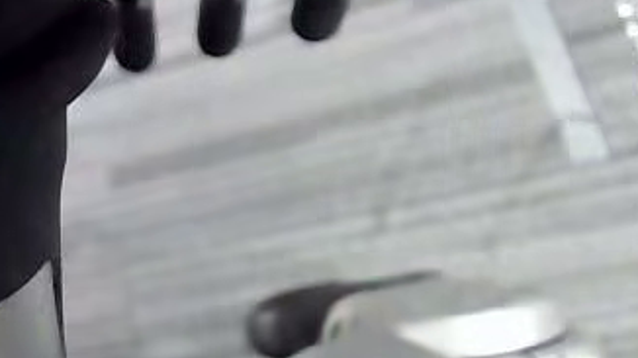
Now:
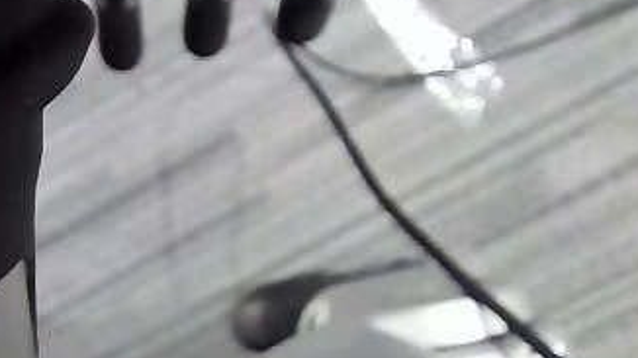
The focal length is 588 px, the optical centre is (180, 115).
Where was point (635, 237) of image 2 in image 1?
out of view
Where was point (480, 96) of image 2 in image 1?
out of view
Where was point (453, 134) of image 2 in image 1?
out of view
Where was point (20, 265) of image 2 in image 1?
on the gripper
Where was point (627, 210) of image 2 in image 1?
out of view
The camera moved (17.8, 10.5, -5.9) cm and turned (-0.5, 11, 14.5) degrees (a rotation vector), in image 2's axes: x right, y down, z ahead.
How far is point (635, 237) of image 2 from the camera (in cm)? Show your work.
Match in image 1: out of view, so can't triangulate
Estimated depth ≈ 51.2 cm
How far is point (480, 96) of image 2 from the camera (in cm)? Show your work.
Match in image 1: out of view, so can't triangulate
Estimated depth ≈ 56.4 cm
